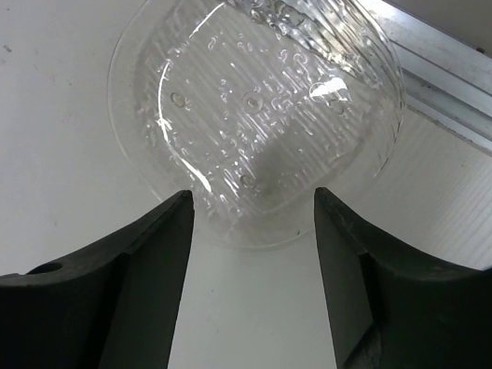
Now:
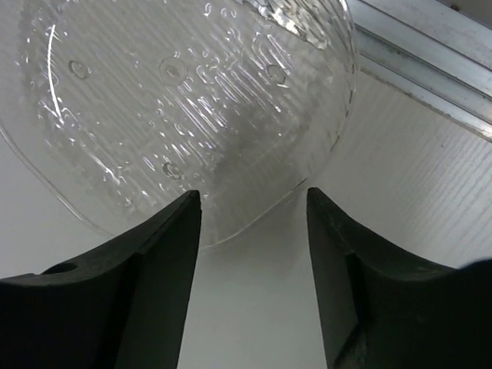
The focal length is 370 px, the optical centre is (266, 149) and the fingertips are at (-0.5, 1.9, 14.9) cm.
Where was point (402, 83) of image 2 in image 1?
[430, 112]
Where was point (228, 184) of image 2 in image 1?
[292, 195]
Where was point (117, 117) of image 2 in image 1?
[205, 138]
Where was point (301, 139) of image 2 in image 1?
[355, 159]
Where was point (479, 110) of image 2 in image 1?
out of view
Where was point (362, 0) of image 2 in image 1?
[400, 44]
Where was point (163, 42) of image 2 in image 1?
[246, 79]
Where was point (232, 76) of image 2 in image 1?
[300, 107]
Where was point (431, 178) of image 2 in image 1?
[453, 193]
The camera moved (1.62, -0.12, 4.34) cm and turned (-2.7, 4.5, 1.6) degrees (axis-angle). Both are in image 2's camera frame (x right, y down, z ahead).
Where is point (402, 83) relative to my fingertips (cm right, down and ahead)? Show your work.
Same point in image 1: (430, 112)
Lens distortion: too large to triangulate
Estimated depth: about 15.1 cm
Right of the camera = (x - centre x) * depth / focal length = (402 - 266) * 15.1 / 370 = 5.6 cm
Down from the camera = (y - centre y) * depth / focal length = (83 - 149) * 15.1 / 370 = -2.7 cm
Offset = (right, down, depth) - fingertips = (5.6, -2.7, 15.1) - (-0.5, 1.9, 14.9) = (6.1, -4.6, 0.2) cm
Between the fingers? no
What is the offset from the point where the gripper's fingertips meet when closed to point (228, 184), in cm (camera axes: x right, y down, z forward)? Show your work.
Same point in image 1: (292, 195)
Lens distortion: small
Without the rotation = (292, 195) rotated by (2.7, -4.5, -1.6) degrees = (264, 177)
Disparity in x = 264 - 228 = 36 px
Pixels from centre = 264 - 266 = -2 px
Depth = (focal length * move right - pixels from centre * move ahead) / disparity = (370 * 1.62 - (-2) * 4.34) / 36 = (599.4 - (-8.68)) / 36 = 608.08 / 36 = 16.9 cm
Right of the camera = (x - centre x) * depth / focal length = (228 - 266) * 16.9 / 370 = -1.7 cm
Down from the camera = (y - centre y) * depth / focal length = (184 - 149) * 16.9 / 370 = 1.6 cm
Offset = (right, down, depth) - fingertips = (-1.7, 1.6, 16.9) - (-0.5, 1.9, 14.9) = (-1.2, -0.3, 2.0) cm
Between the fingers? maybe
